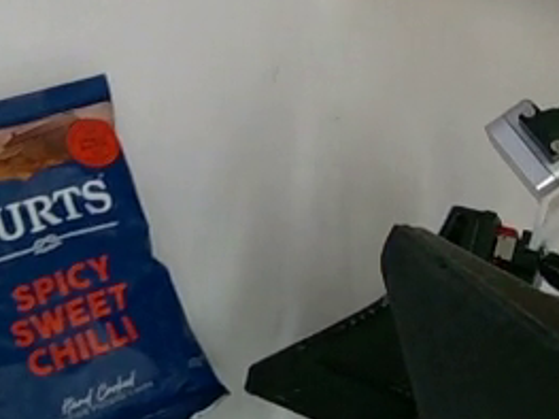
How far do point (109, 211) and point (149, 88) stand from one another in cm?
10.0

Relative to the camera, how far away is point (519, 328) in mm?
105

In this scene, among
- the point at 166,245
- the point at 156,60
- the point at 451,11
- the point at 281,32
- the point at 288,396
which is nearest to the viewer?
the point at 288,396

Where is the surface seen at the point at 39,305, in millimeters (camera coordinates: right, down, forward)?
(-119, 47, 402)

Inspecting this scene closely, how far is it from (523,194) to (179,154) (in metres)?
0.226

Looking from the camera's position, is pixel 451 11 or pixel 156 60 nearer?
pixel 156 60

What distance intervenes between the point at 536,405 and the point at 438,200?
17.31 inches

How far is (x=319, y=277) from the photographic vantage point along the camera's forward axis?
0.489 metres

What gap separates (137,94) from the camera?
1.618 ft

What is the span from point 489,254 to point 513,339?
23.5 cm

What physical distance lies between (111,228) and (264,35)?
0.184 meters

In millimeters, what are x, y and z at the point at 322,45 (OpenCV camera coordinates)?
(27, -108, 550)

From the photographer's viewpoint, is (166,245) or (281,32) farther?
(281,32)

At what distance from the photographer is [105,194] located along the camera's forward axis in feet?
1.422

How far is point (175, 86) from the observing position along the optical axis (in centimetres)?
50.3

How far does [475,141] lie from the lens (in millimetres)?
561

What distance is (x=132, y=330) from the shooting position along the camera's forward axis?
16.30 inches

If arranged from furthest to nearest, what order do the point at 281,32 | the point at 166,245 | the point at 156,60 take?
the point at 281,32, the point at 156,60, the point at 166,245

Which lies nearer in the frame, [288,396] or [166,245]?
[288,396]

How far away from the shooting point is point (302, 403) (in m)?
0.360

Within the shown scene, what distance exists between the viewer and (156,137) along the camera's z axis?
0.487 metres

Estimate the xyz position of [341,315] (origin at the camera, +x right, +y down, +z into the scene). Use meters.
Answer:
(0.033, 0.059, 0.485)

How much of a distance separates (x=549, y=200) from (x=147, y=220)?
0.199m
